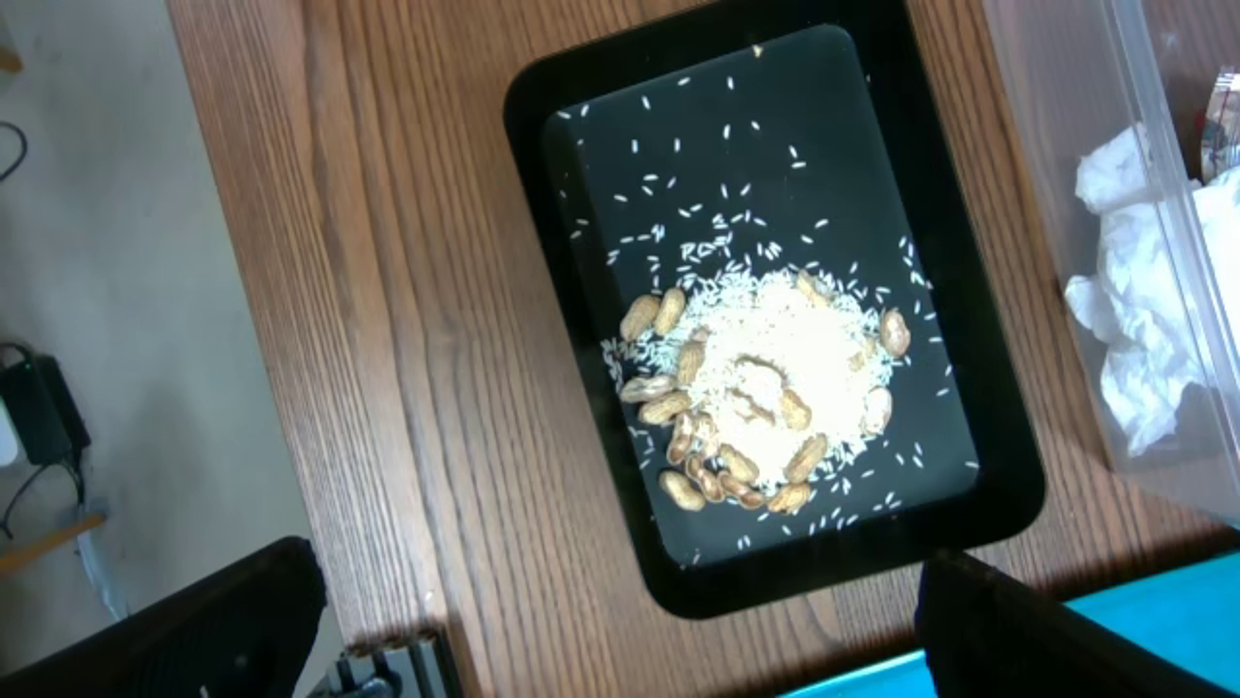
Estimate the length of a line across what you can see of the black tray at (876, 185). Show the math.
Physical size ≈ 19.4 cm
Edge pixels: (576, 355), (971, 237)
Size in pixels = √((971 - 576)² + (355 - 237)²) = 412 px
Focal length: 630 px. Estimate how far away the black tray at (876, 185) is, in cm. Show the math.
Depth = focal length · physical size / size in pixels = 630 · 19.4 / 412 = 29.7 cm
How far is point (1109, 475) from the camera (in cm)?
31.5
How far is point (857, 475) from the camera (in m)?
0.32
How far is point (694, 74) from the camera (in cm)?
32.1
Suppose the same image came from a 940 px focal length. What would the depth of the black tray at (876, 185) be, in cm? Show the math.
Depth = focal length · physical size / size in pixels = 940 · 19.4 / 412 = 44.3 cm
